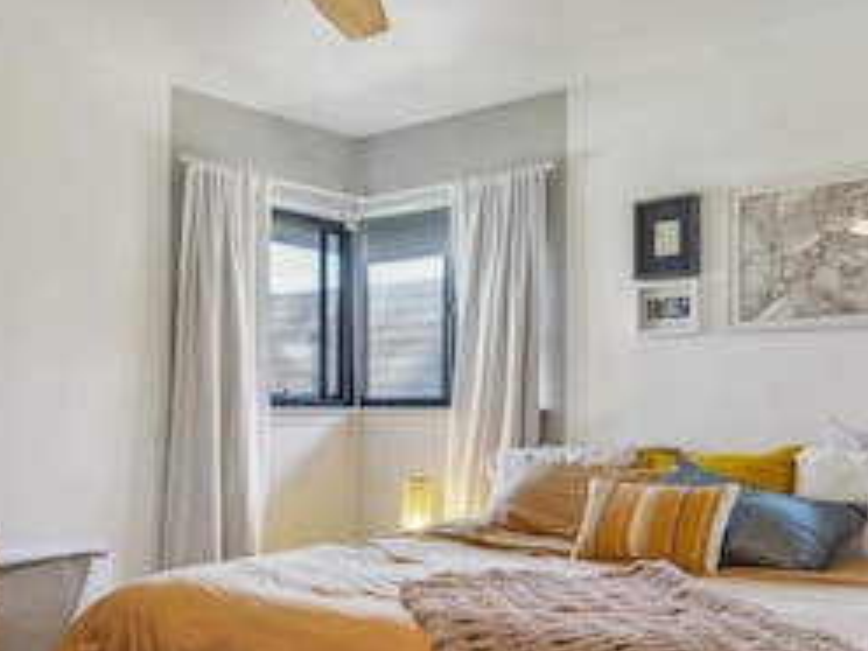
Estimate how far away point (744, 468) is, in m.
3.59
